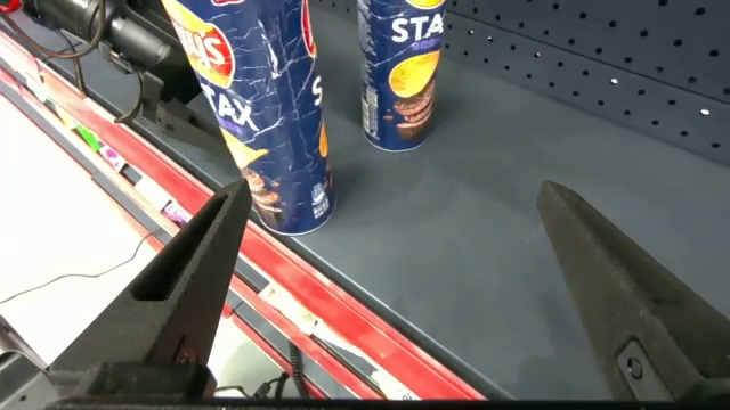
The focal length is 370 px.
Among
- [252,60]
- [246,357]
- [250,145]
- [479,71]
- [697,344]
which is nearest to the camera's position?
[697,344]

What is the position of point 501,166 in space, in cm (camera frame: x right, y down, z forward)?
(12.1, -3.4, 32.9)

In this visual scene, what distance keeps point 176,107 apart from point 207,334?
0.959 ft

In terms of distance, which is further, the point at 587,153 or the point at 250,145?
the point at 587,153

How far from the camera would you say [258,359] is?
109.3 cm

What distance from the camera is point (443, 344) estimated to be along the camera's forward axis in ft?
0.788

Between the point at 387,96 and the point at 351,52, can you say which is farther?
the point at 351,52

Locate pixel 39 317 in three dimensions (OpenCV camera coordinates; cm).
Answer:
(-108.1, 37.2, 125.2)

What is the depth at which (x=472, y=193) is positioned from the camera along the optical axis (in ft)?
1.025

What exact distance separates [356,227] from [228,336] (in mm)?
1006

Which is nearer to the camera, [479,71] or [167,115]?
[167,115]

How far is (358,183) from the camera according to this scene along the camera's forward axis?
325mm

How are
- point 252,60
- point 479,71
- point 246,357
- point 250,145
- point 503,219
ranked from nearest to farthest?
point 252,60
point 250,145
point 503,219
point 479,71
point 246,357

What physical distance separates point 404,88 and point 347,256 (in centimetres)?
13.5

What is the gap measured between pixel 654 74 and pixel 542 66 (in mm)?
92

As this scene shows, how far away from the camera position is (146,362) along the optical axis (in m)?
0.062

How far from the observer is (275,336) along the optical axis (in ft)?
3.452

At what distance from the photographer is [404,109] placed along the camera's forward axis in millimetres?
305

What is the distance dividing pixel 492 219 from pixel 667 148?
19.2 cm

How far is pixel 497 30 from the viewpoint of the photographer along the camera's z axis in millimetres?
377

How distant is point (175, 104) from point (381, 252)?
220mm

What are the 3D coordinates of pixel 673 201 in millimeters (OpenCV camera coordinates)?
(252, -4, 303)

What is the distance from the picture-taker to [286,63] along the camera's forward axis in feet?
0.577
